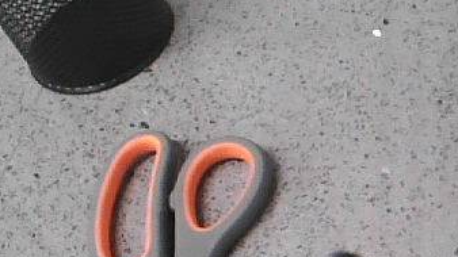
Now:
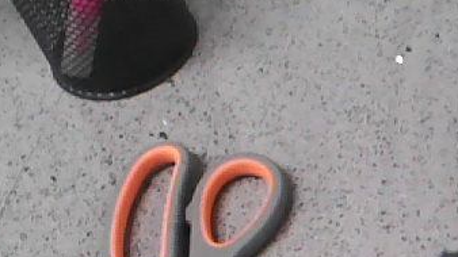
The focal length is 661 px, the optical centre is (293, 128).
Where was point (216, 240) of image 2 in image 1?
[201, 225]
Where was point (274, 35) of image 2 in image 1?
[250, 18]
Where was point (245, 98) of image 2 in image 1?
[225, 82]
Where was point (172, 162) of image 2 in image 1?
[154, 152]
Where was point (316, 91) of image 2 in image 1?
[295, 70]
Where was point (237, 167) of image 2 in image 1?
[219, 151]
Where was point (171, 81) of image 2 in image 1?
[149, 71]
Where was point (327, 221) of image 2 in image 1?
[311, 198]
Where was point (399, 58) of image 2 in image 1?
[376, 32]
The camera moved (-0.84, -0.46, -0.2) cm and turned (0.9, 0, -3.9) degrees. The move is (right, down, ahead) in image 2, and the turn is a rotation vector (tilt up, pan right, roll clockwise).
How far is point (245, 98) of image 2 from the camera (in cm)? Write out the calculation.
Match in image 1: (225, 82)
Lens distortion: small
With the camera's turn undone = (225, 82) rotated by (-0.9, 0, 3.9) degrees = (228, 88)
Disparity in x = 228 - 245 = -17 px
Pixels from centre = 228 - 293 = -65 px
Depth = (focal length * move right - pixels from centre * move ahead) / disparity = (661 * (-0.84) - (-65) * (-0.2)) / (-17) = (-555.24 - 13) / (-17) = -568.24 / (-17) = 33.4 cm
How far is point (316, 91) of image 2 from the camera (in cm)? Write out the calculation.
Match in image 1: (295, 70)
Lens distortion: small
With the camera's turn undone = (295, 70) rotated by (-0.9, 0, 3.9) degrees = (299, 81)
Disparity in x = 299 - 316 = -17 px
Pixels from centre = 299 - 293 = 6 px
Depth = (focal length * move right - pixels from centre * move ahead) / disparity = (661 * (-0.84) - 6 * (-0.2)) / (-17) = (-555.24 - (-1.2)) / (-17) = -554.04 / (-17) = 32.6 cm
